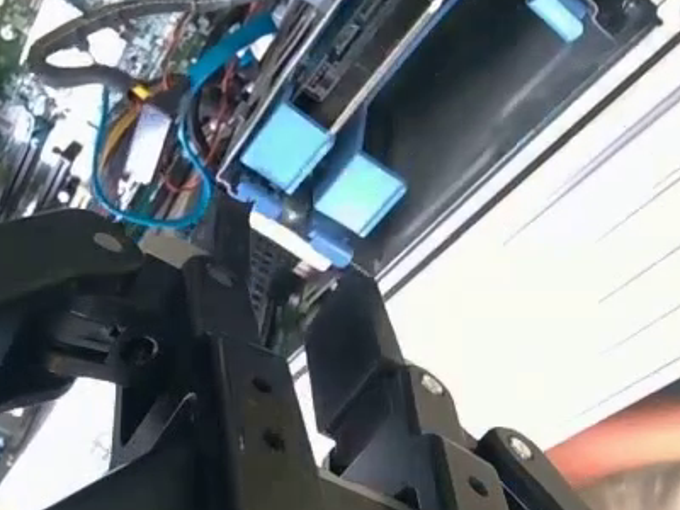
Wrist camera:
Between the point at x=281, y=106 and the point at x=577, y=453, the object deeper in the scene is the point at x=577, y=453.
The depth of the point at x=24, y=379 is 9.4 centimetres.
The point at x=169, y=206 is at a depth of 31.9 centimetres.
The estimated distance from the point at x=281, y=106 to the point at x=609, y=381 is 37.0 centimetres.
Of the point at x=524, y=215 and the point at x=609, y=381, the camera is closer to the point at x=524, y=215.
